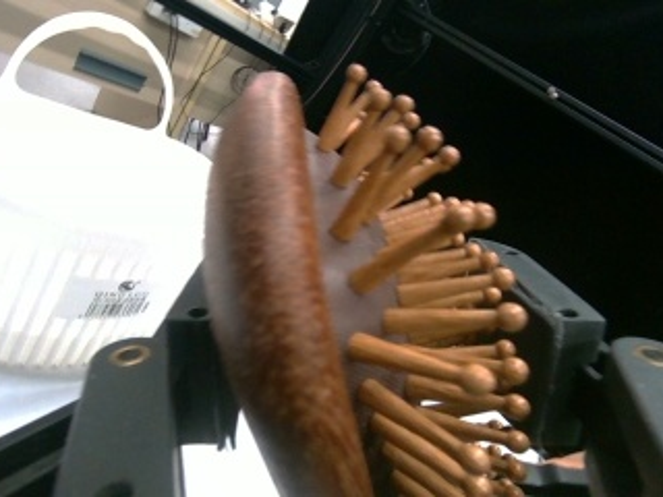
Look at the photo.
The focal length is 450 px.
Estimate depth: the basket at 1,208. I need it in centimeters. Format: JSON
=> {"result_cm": 16.4}
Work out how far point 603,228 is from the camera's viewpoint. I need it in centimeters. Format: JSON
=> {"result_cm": 108.5}
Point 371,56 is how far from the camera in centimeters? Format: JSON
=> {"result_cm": 144.6}
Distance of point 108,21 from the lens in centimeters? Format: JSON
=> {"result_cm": 22.9}
